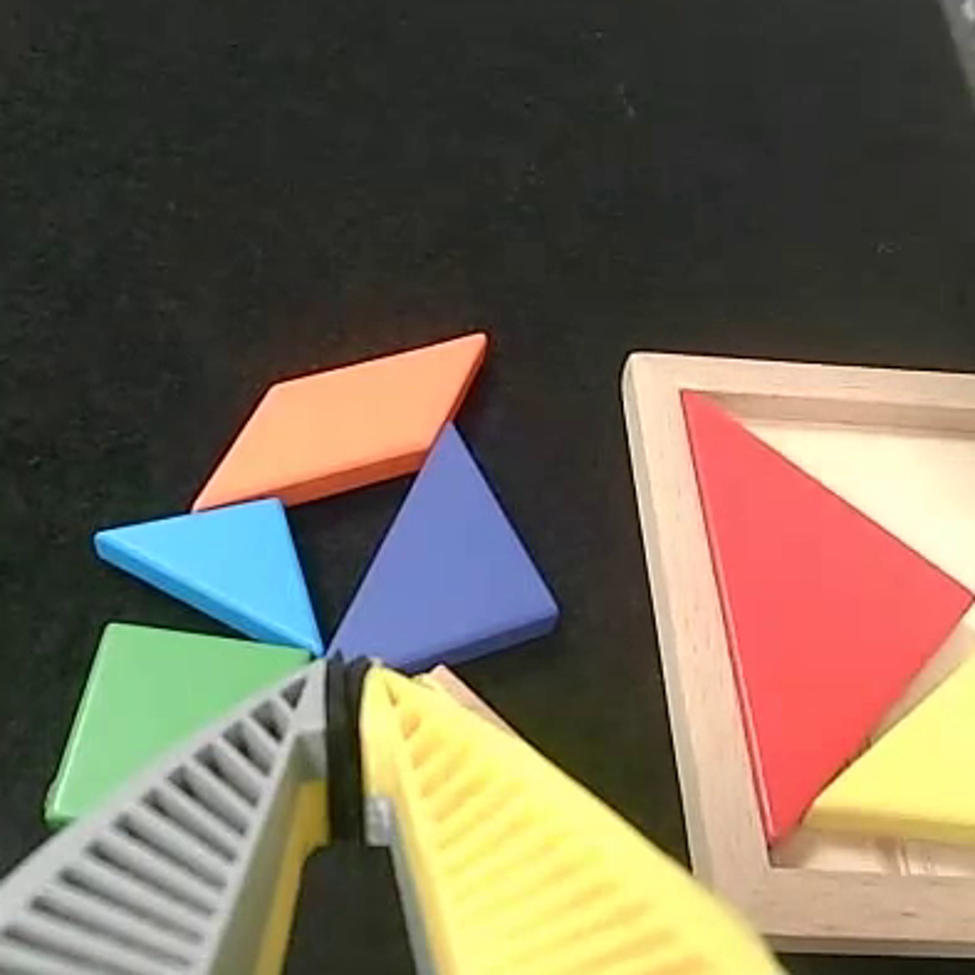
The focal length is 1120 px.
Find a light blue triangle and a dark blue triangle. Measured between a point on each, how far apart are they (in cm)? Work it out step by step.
Light blue triangle: at (228, 575), depth ≈ 19.0 cm
Dark blue triangle: at (449, 575), depth ≈ 19.5 cm
Offset in the image plane ≈ 3.8 cm
Depth offset = 19.5 − 19.0 = 0.5 cm
Distance = √(offset in the image plane² + depth offset²) = √(3.8² + 0.5²) = 3.8 cm
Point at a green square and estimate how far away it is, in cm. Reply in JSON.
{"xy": [147, 704], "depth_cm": 17.5}
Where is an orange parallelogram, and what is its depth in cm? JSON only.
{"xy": [352, 419], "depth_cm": 21.3}
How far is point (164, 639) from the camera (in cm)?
18.2
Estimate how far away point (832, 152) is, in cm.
28.6
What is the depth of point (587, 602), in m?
0.20
